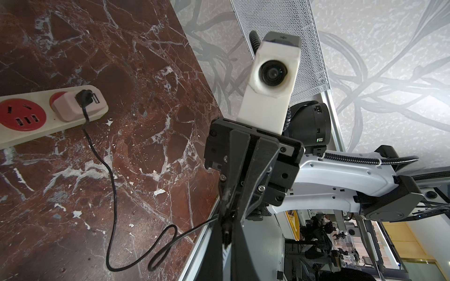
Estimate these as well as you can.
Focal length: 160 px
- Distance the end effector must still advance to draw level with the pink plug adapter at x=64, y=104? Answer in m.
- 0.12m
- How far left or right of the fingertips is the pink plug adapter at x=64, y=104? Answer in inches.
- Left 7in
